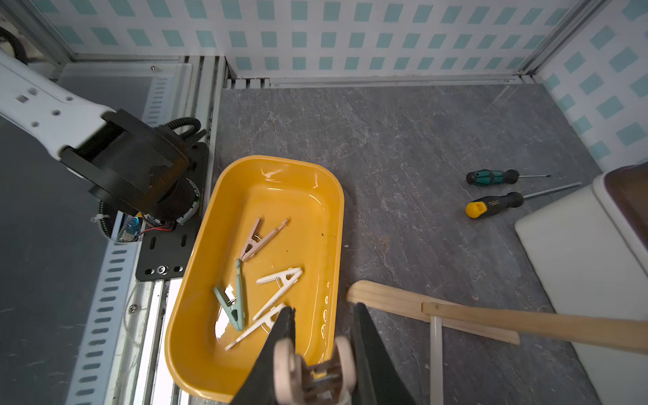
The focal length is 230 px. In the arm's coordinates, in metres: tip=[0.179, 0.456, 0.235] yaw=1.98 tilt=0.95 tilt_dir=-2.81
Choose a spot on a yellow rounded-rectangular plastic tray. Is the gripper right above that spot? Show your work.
Yellow rounded-rectangular plastic tray: pixel (338, 217)
Where the gripper would land: (302, 324)
Offset right in the image ≈ 0.038 m
Offset up in the image ≈ 0.112 m
Image right, in the arm's axes = (cos(yaw), sin(yaw)) = (cos(1.98), sin(1.98)) = (-0.398, 0.917)
Image up, in the arm's axes = (-sin(yaw), cos(yaw)) = (-0.917, -0.398)
Move = offset right × image right + offset up × image up = 0.038 × (-0.398, 0.917) + 0.112 × (-0.917, -0.398) = (-0.118, -0.010) m
Goal = tip + move = (0.179, 0.456) + (-0.118, -0.010) = (0.061, 0.446) m
Distance to move = √((-0.118)² + (-0.010)²) = 0.118 m
Lined up (within 0.02 m)? 0.118 ≥ 0.02, so no
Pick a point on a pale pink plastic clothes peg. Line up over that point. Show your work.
Pale pink plastic clothes peg: pixel (308, 368)
Where the gripper would land: (302, 324)
Offset right in the image ≈ -0.005 m, after correcting for the viewing angle (in raw pixels, the point is right of the landing spot)
Offset up in the image ≈ -0.012 m
Image right, in the arm's axes = (cos(yaw), sin(yaw)) = (cos(1.98), sin(1.98)) = (-0.398, 0.917)
Image up, in the arm's axes = (-sin(yaw), cos(yaw)) = (-0.917, -0.398)
Move = offset right × image right + offset up × image up = -0.005 × (-0.398, 0.917) + (-0.012) × (-0.917, -0.398) = (0.013, 0.000) m
Goal = tip + move = (0.179, 0.456) + (0.013, 0.000) = (0.192, 0.456) m
Distance to move = √(0.013² + 0.000²) = 0.013 m
Lined up before moving (within 0.02 m)? 0.013 < 0.02, so yes
